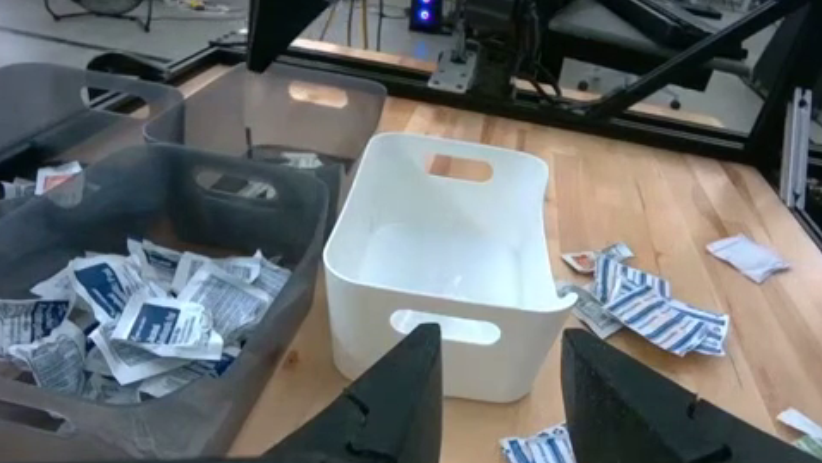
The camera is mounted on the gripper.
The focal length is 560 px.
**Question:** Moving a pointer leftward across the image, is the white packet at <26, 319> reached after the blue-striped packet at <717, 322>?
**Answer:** Yes.

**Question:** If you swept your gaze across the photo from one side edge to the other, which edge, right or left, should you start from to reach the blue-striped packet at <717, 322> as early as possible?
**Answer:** Right.

